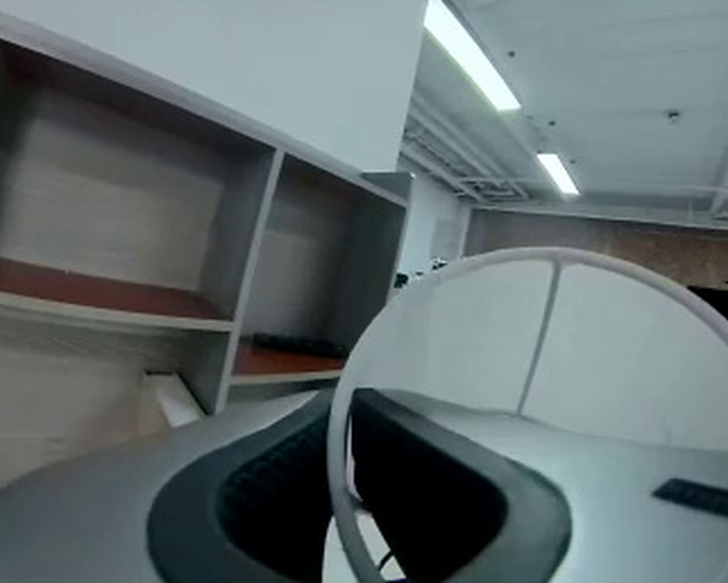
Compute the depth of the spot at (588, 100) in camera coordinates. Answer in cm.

233.1 cm.

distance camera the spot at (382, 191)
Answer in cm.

51.0 cm.

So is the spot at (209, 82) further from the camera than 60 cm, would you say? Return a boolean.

False

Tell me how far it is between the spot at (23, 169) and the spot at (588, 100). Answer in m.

3.399 m.

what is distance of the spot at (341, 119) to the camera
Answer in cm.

58.5 cm.

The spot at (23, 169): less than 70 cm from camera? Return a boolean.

True

